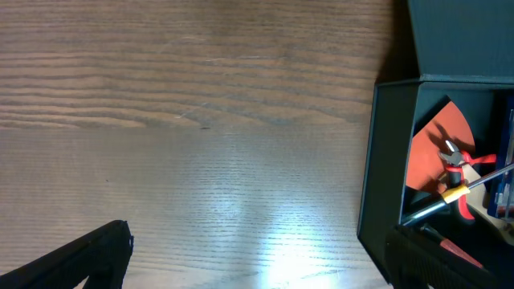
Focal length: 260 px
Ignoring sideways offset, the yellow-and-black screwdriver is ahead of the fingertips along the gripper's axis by 140 mm.
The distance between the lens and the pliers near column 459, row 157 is 254 mm.
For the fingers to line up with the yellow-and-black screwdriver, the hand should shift 193 mm to the right.
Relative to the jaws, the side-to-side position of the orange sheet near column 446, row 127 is 198 mm to the right.
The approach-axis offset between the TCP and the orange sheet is 182 mm.
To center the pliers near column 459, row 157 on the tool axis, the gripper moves 198 mm to the right and 51 mm down.
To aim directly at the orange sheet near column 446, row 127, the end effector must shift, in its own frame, down.
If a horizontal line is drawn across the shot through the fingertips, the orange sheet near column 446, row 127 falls above it.
